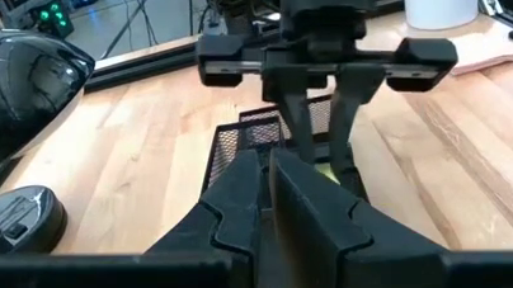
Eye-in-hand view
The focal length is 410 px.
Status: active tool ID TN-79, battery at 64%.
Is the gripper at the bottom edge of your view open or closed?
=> Closed, or nearly so
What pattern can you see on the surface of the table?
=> The tabletop has a visible wood grain in light brown tones.
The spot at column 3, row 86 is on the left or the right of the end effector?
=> To bring the tool in line with the spot at column 3, row 86, nudge it left.
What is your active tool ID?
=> My active tool ID is TN-79.
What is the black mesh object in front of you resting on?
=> The black mesh object is resting on a wooden tabletop.
